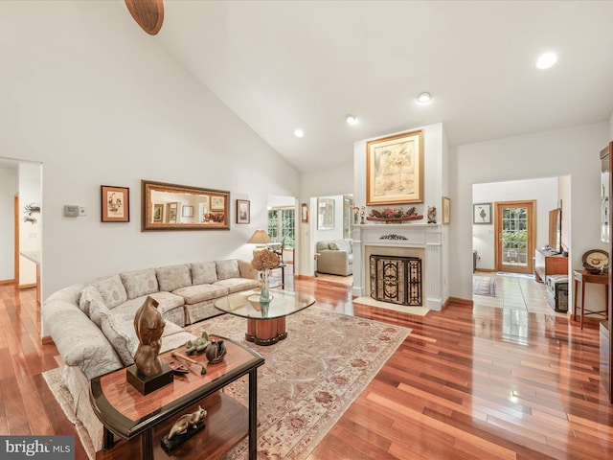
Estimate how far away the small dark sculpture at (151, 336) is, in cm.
129.6
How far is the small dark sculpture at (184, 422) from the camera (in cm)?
145.8
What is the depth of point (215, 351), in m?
1.585
